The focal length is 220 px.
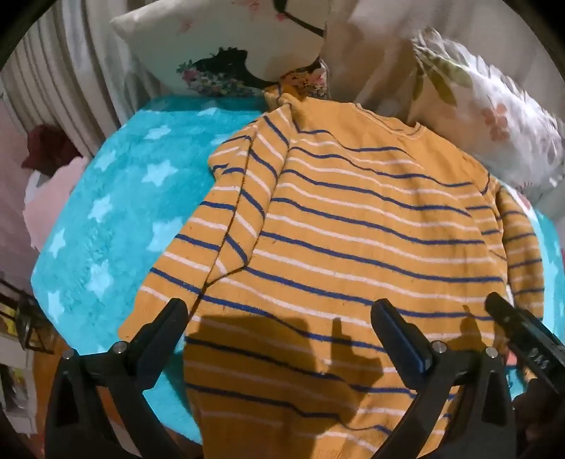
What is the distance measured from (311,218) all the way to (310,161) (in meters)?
0.08

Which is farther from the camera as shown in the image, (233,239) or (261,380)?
(233,239)

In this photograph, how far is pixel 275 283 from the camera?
192 mm

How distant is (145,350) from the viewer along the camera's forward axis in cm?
6.1

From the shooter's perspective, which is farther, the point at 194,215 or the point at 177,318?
the point at 194,215

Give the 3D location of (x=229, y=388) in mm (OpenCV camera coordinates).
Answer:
(-42, 127, 144)

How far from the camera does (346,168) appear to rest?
0.24 metres

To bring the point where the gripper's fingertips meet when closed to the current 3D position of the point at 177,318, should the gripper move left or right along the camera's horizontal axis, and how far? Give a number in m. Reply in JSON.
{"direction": "left", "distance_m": 0.048}

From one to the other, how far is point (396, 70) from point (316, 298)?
398mm

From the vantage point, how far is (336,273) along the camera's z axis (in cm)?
19.4

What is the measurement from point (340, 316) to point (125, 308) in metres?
0.22

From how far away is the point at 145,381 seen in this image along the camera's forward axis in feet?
0.18

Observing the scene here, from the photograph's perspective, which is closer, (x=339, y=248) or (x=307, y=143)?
(x=339, y=248)

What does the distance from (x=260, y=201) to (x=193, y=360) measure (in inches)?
6.47

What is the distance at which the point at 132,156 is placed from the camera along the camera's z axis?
0.946 feet

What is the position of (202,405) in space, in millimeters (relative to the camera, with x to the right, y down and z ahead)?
(-66, 144, 133)

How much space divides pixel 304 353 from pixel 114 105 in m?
0.58

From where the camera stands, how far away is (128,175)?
0.27 metres

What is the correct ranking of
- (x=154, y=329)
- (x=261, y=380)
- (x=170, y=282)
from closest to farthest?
1. (x=154, y=329)
2. (x=261, y=380)
3. (x=170, y=282)

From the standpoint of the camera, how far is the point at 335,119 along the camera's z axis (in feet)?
0.99

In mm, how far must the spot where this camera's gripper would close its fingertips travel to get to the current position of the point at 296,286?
63

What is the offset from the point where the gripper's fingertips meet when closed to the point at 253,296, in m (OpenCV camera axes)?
(-0.022, 0.017, 0.050)

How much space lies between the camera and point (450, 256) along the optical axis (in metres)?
0.19

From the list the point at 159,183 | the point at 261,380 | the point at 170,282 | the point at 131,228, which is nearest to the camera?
the point at 261,380

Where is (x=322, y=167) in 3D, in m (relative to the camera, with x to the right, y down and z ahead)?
(0.051, -0.083, 0.250)

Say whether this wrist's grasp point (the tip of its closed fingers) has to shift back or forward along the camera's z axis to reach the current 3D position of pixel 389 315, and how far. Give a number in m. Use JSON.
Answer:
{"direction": "back", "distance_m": 0.043}

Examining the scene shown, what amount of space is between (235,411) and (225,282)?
0.12 meters
